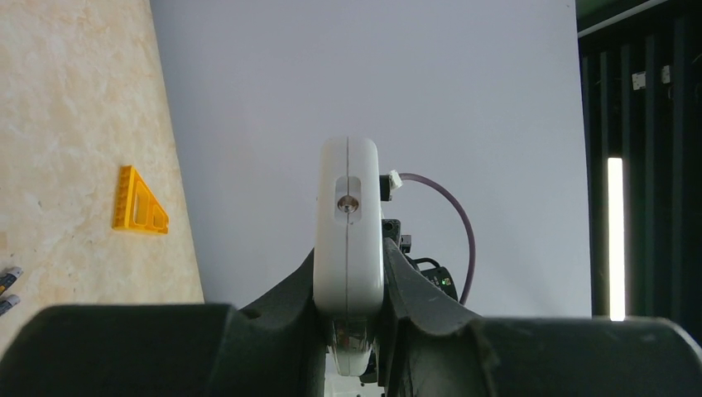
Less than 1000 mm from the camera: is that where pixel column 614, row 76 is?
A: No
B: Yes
A
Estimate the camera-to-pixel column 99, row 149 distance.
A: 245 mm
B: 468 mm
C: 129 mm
B
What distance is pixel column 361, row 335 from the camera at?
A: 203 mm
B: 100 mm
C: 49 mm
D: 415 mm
B
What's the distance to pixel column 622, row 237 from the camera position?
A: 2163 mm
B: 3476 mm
A
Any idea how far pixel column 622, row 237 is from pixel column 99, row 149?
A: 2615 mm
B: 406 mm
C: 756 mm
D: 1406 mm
A
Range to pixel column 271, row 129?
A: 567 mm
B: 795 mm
B
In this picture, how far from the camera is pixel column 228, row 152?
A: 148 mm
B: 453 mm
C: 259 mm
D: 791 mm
D
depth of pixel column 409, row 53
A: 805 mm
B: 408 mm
A
